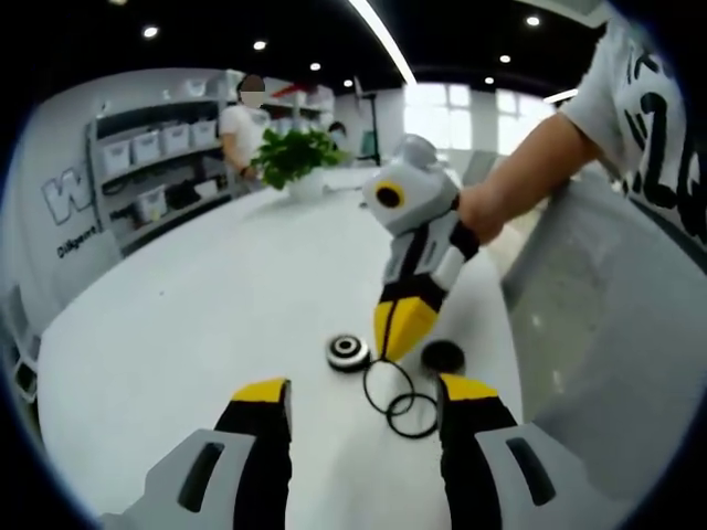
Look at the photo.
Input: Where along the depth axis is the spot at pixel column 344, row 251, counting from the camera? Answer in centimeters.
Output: 44.0 cm
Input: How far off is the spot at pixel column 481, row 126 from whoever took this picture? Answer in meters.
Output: 3.624 m
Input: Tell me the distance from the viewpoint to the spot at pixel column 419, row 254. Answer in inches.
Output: 8.4 in
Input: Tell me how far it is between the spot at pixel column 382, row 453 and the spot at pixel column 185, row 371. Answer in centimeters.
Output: 23.3 cm
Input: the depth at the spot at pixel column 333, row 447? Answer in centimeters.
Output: 14.3 cm
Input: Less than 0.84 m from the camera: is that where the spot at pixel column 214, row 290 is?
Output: Yes
